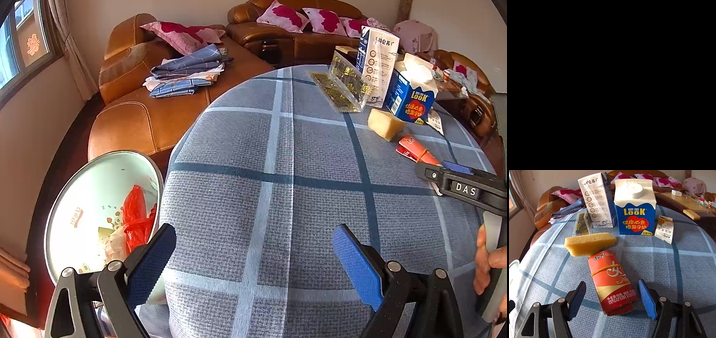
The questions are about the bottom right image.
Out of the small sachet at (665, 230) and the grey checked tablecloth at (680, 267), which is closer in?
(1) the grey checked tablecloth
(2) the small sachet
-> (1) the grey checked tablecloth
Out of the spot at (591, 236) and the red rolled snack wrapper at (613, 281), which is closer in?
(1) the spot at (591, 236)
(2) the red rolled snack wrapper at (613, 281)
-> (2) the red rolled snack wrapper at (613, 281)
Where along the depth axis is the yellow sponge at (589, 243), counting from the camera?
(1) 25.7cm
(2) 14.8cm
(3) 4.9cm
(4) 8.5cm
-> (2) 14.8cm
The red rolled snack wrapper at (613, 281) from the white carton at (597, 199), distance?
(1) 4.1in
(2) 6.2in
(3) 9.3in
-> (2) 6.2in
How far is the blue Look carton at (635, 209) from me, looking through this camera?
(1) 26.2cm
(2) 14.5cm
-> (2) 14.5cm
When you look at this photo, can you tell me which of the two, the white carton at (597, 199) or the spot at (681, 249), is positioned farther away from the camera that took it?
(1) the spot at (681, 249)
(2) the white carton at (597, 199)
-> (2) the white carton at (597, 199)
